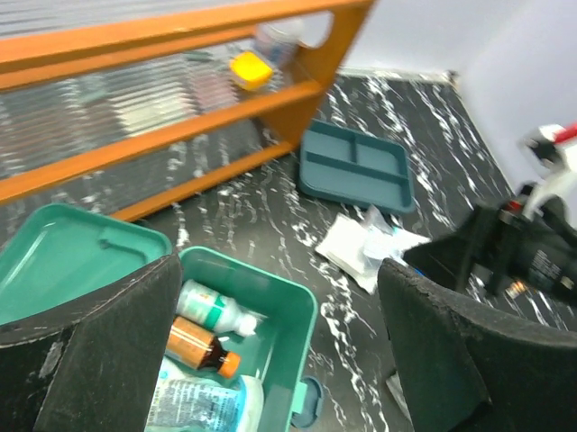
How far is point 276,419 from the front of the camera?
0.342m

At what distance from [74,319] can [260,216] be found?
47.3cm

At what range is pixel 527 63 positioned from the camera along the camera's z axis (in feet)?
2.559

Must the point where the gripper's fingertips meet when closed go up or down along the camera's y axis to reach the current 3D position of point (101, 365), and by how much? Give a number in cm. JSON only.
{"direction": "down", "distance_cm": 1.7}

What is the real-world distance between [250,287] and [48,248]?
0.220 metres

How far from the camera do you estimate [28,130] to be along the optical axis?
0.316 m

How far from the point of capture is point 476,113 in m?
0.903

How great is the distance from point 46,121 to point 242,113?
20.2 cm

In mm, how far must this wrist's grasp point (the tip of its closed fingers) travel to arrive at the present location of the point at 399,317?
53

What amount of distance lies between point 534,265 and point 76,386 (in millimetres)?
334

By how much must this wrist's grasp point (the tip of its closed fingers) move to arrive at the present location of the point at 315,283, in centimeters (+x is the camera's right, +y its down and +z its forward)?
(5.1, 7.8, 37.9)

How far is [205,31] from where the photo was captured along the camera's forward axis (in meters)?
0.277

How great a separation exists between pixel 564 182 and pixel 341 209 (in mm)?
352

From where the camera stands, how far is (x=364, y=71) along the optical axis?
812mm

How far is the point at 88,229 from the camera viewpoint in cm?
38.2

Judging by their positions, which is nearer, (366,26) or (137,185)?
(137,185)

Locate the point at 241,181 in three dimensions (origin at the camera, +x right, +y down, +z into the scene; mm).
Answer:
(-66, -60, 571)

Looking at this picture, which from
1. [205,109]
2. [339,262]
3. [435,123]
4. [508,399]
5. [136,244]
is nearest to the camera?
[508,399]

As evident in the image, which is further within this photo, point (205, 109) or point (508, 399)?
point (205, 109)

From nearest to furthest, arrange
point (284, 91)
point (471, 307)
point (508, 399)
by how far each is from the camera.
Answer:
1. point (508, 399)
2. point (471, 307)
3. point (284, 91)

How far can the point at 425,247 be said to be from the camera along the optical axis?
0.354 meters

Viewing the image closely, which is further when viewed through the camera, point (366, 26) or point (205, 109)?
point (366, 26)

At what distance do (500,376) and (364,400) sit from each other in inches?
18.37

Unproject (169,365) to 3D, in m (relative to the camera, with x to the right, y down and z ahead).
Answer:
(-0.129, 0.168, 0.401)

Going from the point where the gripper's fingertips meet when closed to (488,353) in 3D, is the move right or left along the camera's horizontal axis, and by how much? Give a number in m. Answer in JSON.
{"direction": "right", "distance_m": 0.042}

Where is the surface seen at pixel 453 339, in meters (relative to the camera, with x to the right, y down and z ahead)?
(0.041, 0.029, 0.083)

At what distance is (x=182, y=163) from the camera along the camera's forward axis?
55.1 cm
